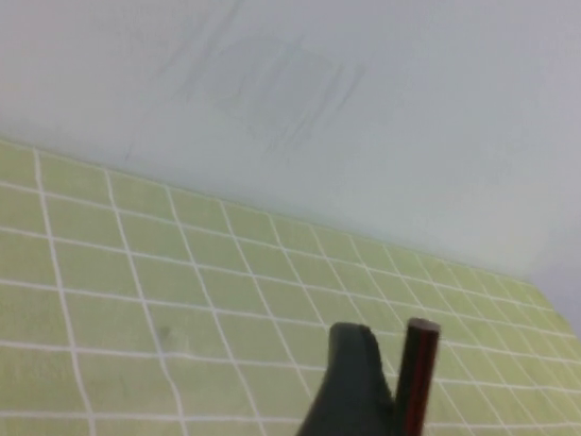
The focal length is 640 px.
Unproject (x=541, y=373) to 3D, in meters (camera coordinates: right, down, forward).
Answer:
(0.233, 0.145, 0.607)

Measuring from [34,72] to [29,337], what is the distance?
0.180 m

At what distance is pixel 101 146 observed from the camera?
1.489ft

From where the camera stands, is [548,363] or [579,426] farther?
[548,363]

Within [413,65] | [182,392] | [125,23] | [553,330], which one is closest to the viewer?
[182,392]

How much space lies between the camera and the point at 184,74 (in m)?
0.442

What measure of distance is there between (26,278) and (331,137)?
0.277 metres

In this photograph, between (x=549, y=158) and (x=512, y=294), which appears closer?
(x=549, y=158)

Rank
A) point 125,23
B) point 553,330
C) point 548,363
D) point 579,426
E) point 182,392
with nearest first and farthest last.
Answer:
point 182,392 → point 125,23 → point 579,426 → point 548,363 → point 553,330

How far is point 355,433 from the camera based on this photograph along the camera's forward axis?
2.99 inches

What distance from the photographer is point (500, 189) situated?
657 millimetres

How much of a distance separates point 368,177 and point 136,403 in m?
0.328

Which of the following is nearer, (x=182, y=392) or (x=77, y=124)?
(x=182, y=392)

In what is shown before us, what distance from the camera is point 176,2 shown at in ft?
1.336

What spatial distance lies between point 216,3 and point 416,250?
352mm

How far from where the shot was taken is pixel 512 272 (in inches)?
30.31

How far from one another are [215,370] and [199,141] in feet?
0.626

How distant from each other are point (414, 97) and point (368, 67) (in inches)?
2.33

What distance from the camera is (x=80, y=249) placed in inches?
14.81

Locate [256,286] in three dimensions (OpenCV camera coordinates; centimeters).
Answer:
(-2.4, 4.8, 45.0)

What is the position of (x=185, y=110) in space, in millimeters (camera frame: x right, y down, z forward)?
(-75, -77, 460)

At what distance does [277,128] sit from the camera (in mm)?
502

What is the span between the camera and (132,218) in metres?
0.431
